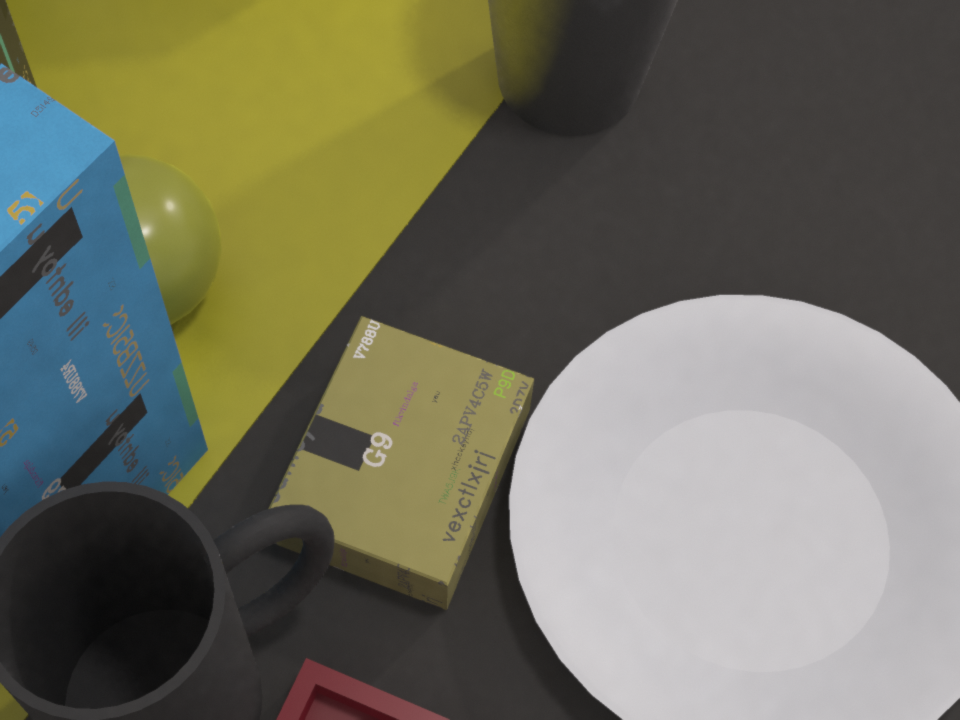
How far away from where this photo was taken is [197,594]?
52.1cm

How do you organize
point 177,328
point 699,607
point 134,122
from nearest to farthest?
point 699,607
point 177,328
point 134,122

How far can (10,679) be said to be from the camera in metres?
0.425

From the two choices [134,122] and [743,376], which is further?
[134,122]

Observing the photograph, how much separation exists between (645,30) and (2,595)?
29.6cm

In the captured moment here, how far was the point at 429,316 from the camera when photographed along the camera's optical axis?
60.4 centimetres

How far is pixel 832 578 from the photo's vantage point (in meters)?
0.559

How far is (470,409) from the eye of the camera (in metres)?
0.557

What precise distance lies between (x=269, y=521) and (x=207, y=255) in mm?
137

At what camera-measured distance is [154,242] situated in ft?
1.805

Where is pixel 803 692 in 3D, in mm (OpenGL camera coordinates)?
(108, -111, -536)

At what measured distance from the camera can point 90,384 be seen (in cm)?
46.6

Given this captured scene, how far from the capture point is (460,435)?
55.2cm

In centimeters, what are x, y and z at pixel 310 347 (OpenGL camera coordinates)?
(-6.3, 0.5, -59.5)

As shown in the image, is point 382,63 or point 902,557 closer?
point 902,557

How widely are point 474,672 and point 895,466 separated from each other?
167 millimetres

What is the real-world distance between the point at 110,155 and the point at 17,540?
0.116 meters
